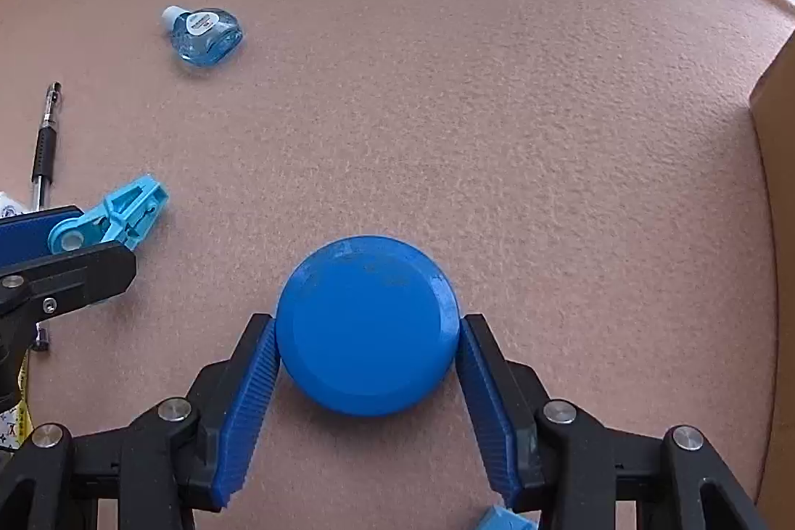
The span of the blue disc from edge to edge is 4.5 cm.
